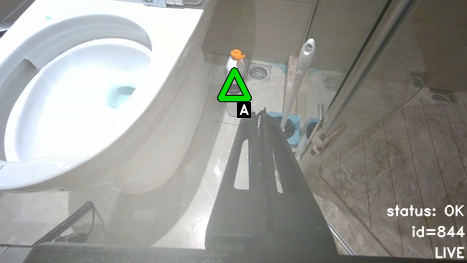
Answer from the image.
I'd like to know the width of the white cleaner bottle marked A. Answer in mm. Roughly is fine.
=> Looks like 59 mm.
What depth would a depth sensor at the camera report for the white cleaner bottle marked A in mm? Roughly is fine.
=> Maybe 711 mm.
